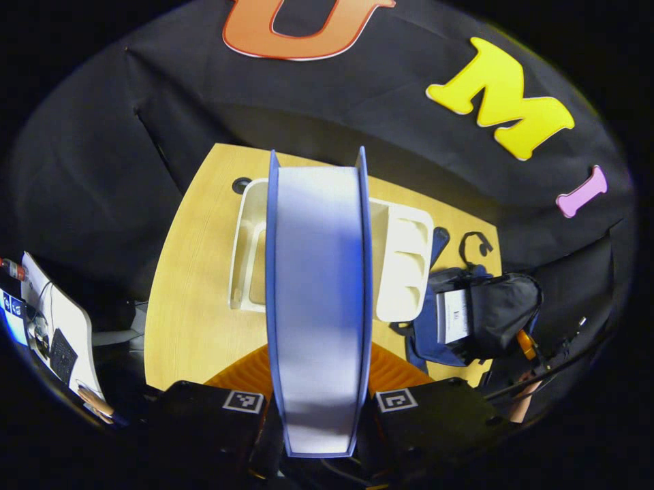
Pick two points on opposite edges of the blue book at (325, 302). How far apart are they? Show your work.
Actual span ≈ 4.6 cm
Edges: (266, 302), (372, 302)
Span in the image = 372 − 266 = 106 px
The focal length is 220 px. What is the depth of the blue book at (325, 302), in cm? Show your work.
Distance = focal length × actual span ÷ span in the image = 220 × 4.6 ÷ 106 = 9.5 cm
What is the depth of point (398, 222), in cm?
38.2
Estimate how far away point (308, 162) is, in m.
0.589
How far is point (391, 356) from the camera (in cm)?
10.6
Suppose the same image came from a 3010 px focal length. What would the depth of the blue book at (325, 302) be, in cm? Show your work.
Distance = focal length × actual span ÷ span in the image = 3010 × 4.6 ÷ 106 = 130.6 cm
